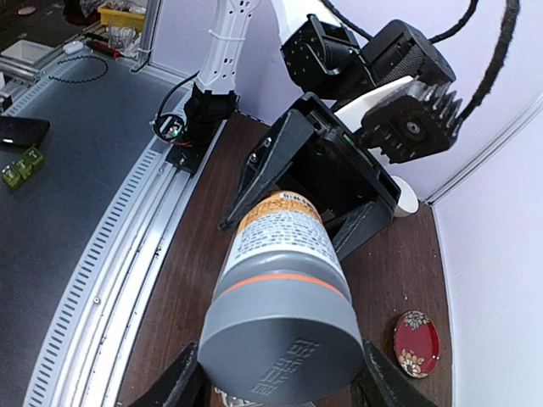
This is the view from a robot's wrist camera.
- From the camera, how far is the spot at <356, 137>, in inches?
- I'd estimate 7in.
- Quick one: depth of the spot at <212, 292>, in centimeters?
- The spot at <212, 292> sits about 45cm away.
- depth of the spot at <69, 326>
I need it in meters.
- The camera is 0.32m from the spot at <69, 326>.
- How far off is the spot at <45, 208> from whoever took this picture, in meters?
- About 0.38m from the camera.
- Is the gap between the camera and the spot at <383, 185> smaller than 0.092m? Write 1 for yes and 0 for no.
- 0
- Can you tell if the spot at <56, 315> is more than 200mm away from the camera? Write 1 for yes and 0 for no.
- 1
